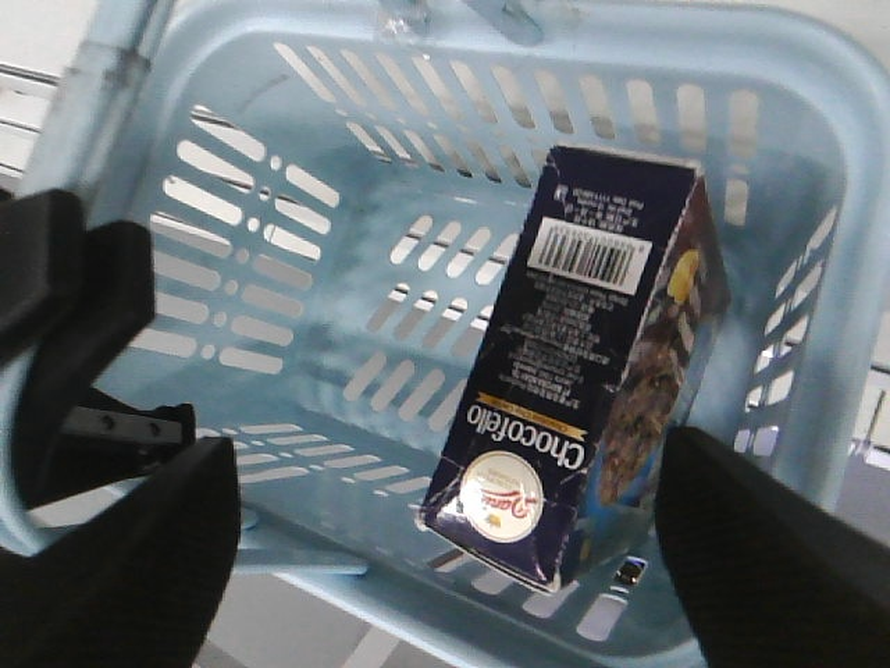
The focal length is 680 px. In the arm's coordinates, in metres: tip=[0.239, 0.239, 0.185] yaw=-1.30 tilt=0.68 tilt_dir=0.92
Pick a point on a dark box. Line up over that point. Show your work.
Dark box: at (543, 487)
Spot straight below the gripper: (551, 467)
Gap right in the picture ≈ -0.003 m
Gap up in the picture ≈ -0.006 m
Picture right, in the arm's axes = (cos(yaw), sin(yaw)) = (cos(-1.30), sin(-1.30)) = (0.267, -0.964)
Picture up, in the arm's axes = (-sin(yaw), cos(yaw)) = (0.964, 0.267)
Move = gap right × picture right + gap up × picture up = -0.003 × (0.267, -0.964) + (-0.006) × (0.964, 0.267) = (-0.007, 0.001) m
Target = tip + move = (0.239, 0.239) + (-0.007, 0.001) = (0.232, 0.240) m
Length of the move = √((-0.007)² + 0.001²) = 0.007 m
Lined up before moving (within 0.02 m)? 0.007 < 0.02, so yes
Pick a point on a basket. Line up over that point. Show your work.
Basket: at (328, 170)
Spot straight below the gripper: (551, 467)
Gap right in the picture ≈ -0.165 m
Gap up in the picture ≈ 0.150 m
Picture right, in the arm's axes = (cos(yaw), sin(yaw)) = (cos(-1.30), sin(-1.30)) = (0.267, -0.964)
Picture up, in the arm's axes = (-sin(yaw), cos(yaw)) = (0.964, 0.267)
Move = gap right × picture right + gap up × picture up = -0.165 × (0.267, -0.964) + 0.150 × (0.964, 0.267) = (0.101, 0.199) m
Target = tip + move = (0.239, 0.239) + (0.101, 0.199) = (0.340, 0.438) m
Length of the move = √(0.101² + 0.199²) = 0.223 m
Lined up before moving (within 0.02 m)? 0.223 ≥ 0.02, so no
